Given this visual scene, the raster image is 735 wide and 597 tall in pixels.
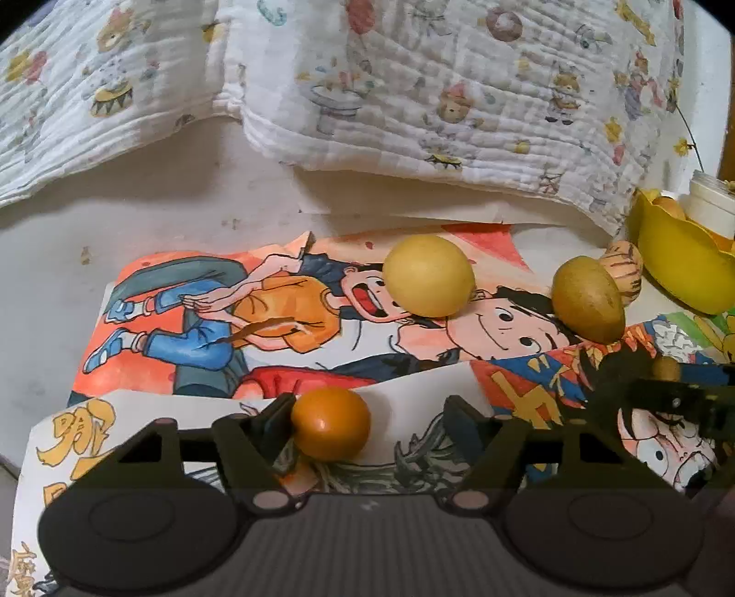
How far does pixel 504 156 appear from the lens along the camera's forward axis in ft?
0.82

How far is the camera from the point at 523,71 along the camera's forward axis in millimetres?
206

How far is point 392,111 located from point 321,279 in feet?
0.43

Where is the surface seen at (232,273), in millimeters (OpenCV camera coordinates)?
(-108, -34, 247)

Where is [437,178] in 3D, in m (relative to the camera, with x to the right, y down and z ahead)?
(0.050, -0.105, 0.237)

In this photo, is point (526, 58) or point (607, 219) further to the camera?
point (607, 219)

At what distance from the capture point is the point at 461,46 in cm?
18.4

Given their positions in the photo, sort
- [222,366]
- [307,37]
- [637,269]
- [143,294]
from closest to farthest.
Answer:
[307,37] → [222,366] → [143,294] → [637,269]

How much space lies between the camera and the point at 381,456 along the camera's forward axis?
14.8cm

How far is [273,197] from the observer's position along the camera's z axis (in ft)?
0.83

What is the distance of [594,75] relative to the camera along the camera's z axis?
0.688 feet

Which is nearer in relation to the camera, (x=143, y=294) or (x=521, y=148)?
(x=143, y=294)

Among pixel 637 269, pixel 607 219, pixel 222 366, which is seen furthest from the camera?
pixel 607 219

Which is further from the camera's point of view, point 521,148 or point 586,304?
point 521,148

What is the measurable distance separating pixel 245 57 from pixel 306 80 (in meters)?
0.05

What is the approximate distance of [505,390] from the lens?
7.12 inches

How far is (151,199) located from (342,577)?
28.4 cm

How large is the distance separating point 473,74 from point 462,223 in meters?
0.15

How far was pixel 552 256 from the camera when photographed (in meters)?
0.34

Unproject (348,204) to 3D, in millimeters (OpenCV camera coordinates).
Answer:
(-17, -86, 246)

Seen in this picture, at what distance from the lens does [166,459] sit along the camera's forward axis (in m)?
0.07

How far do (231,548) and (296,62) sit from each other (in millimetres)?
197

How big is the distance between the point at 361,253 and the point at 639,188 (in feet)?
1.17
